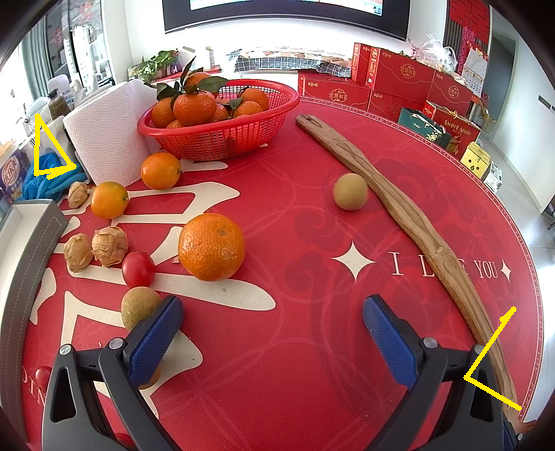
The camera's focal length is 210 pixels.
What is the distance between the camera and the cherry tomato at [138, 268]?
Approx. 4.1 inches.

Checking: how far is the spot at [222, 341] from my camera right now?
Approx. 3.9 inches.

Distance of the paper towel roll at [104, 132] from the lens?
Approx. 4.9 inches.

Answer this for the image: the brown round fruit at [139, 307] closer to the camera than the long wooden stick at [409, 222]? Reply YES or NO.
YES.

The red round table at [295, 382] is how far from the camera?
Approx. 3.5 inches.

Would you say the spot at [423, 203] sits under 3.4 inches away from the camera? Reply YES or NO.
NO.

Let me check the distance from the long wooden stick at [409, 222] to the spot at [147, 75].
Approx. 78.0 inches.

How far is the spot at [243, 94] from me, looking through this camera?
Approx. 7.9 inches.

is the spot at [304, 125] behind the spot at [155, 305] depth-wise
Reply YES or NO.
YES.

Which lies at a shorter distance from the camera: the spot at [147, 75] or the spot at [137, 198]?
The spot at [137, 198].

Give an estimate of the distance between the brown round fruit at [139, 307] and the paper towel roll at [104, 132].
Approx. 6.1 inches.

